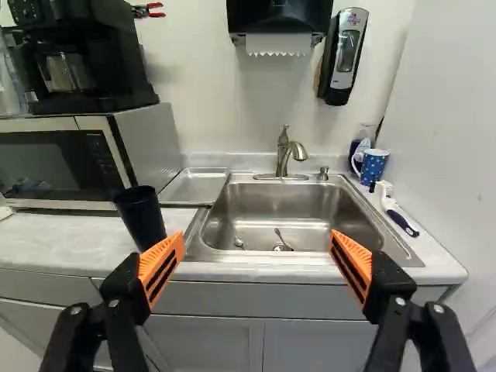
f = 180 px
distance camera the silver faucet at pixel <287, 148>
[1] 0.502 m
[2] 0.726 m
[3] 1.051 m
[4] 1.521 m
2
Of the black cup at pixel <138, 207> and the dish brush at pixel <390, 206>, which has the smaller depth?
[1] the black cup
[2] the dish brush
1
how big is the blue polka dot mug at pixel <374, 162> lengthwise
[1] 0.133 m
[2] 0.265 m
1
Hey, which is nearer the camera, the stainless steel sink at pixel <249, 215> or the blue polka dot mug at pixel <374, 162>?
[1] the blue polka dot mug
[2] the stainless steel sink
1
